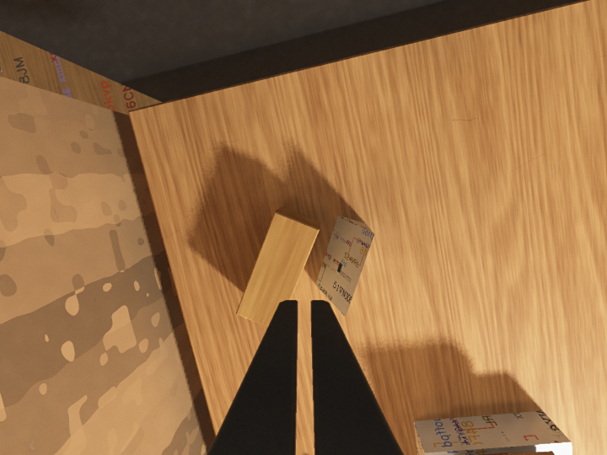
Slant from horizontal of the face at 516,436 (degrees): 90
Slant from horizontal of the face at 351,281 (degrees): 64
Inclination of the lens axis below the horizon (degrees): 80
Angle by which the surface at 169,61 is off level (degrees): 90
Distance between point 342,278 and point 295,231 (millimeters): 47
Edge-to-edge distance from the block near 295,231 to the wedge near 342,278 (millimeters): 11
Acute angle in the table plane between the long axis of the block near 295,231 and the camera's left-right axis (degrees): 69
